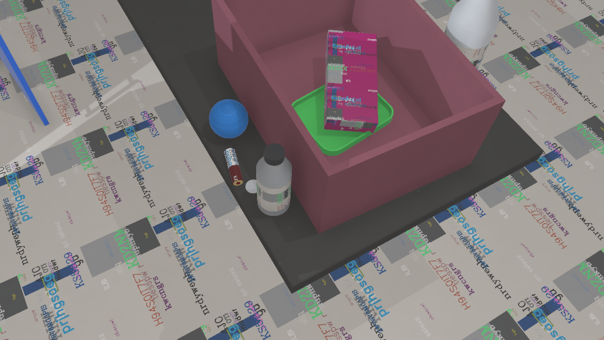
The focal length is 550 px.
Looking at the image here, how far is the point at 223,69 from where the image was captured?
103.6 centimetres

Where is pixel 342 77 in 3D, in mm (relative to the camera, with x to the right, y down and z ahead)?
(70, -160, 961)

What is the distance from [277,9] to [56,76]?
1.11 metres

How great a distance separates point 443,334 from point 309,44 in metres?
0.82

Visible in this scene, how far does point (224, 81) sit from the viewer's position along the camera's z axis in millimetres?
1032

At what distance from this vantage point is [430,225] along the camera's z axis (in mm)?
1577

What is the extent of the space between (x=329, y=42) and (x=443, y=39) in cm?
20.7

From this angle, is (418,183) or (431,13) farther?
(431,13)

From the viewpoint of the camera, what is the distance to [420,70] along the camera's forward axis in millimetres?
969

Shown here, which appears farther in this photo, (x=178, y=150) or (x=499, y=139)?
(x=178, y=150)

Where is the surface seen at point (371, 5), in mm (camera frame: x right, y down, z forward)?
(130, -308, 1033)

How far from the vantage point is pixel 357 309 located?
1.44 meters

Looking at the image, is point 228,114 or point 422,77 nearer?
point 228,114

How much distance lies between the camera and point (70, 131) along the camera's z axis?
5.558 feet

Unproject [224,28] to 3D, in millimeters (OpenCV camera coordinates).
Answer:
(-130, -235, 922)

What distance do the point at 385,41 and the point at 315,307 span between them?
72.4 centimetres

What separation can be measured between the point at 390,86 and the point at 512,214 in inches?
30.62

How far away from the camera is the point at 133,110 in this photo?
174.8 centimetres

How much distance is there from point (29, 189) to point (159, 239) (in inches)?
16.33

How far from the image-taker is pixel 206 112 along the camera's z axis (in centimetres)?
99.0

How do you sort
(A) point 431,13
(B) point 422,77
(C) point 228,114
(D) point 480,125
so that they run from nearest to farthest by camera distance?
(D) point 480,125, (C) point 228,114, (B) point 422,77, (A) point 431,13

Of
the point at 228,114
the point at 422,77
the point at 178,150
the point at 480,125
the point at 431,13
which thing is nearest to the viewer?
the point at 480,125

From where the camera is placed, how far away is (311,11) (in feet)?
3.44
